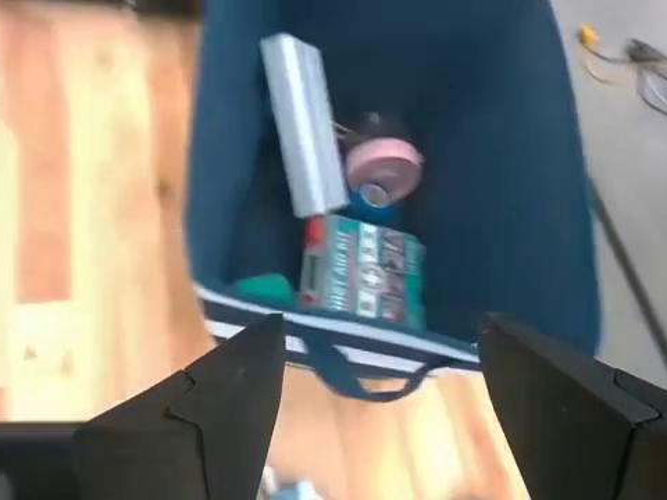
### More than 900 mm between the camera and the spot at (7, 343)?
no

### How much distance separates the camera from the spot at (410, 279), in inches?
19.0 in

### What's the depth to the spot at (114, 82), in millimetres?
553 mm

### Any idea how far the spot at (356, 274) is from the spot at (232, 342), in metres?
0.375 m

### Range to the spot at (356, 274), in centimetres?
46.0 cm

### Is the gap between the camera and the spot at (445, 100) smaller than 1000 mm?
yes

